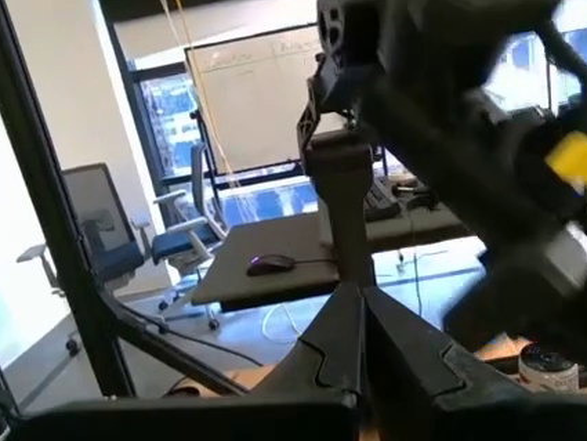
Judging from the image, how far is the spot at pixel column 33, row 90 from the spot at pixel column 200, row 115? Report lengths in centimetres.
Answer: Close to 290.1 cm.
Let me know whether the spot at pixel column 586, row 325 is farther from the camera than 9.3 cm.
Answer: Yes
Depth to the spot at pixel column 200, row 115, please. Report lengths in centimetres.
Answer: Close to 337.5 cm.
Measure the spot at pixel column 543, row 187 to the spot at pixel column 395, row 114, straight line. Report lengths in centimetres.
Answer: ~8.0 cm
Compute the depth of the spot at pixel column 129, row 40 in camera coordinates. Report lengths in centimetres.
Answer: 350.5 cm from the camera.
